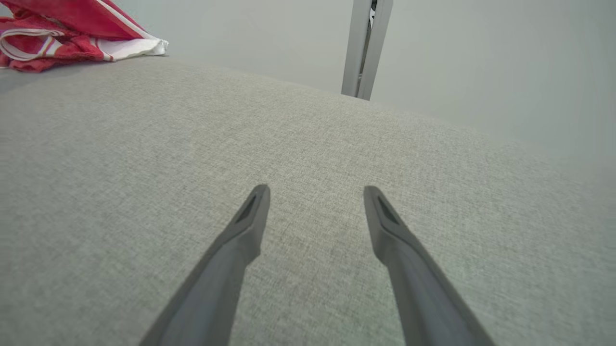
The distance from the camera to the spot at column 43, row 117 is 20.9 cm.
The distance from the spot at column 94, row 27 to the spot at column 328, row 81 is 46.3 cm.
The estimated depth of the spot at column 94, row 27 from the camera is 33.2 cm.
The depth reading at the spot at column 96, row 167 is 15.9 cm.
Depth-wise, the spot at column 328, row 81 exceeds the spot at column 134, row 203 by 47.3 cm.
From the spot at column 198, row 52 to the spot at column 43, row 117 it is 60.6 cm.
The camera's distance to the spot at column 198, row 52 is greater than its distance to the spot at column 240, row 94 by 45.1 cm.
